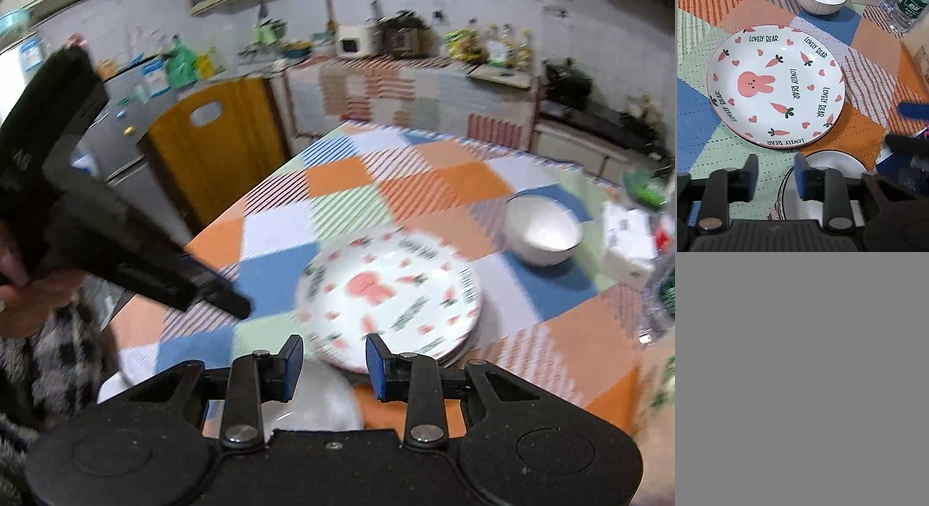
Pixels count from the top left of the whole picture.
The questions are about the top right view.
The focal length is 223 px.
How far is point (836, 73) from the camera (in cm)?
33.1
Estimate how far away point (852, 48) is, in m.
0.42
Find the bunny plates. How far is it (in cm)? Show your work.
Pixel: (775, 86)
Edges: (706, 87), (844, 87)
Apparent size = 844 - 706 = 138 px
Physical size ≈ 19.8 cm
Distance = focal length × physical size / apparent size = 223 × 19.8 / 138 = 32.0 cm
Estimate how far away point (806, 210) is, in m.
0.28
